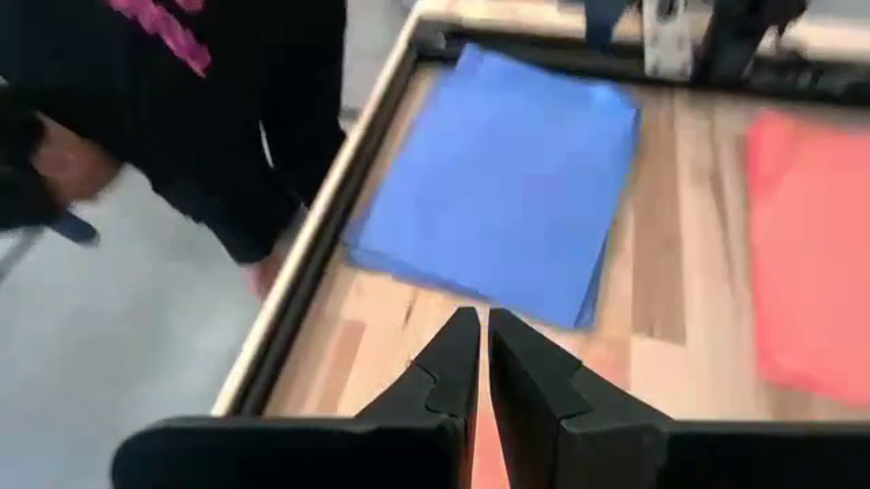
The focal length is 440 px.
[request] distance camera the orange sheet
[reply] 18.1 inches.
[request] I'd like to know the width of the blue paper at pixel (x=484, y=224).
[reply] 9.2 inches.
